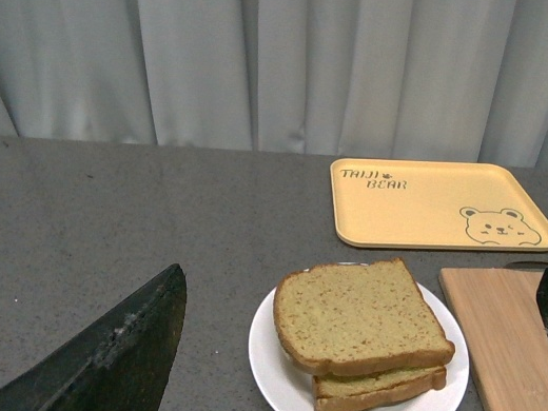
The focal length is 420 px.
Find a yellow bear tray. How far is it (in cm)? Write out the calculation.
Location: (391, 202)
Edge pixels: (333, 202), (538, 208)
Size in the image = √((538 - 333)² + (208 - 202)²) = 205 px
Actual size ≈ 31.2 cm
Depth = focal length × actual size / size in the image = 420 × 31.2 / 205 = 63.9 cm
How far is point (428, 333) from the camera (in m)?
0.354
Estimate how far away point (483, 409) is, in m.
0.363
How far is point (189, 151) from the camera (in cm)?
74.8
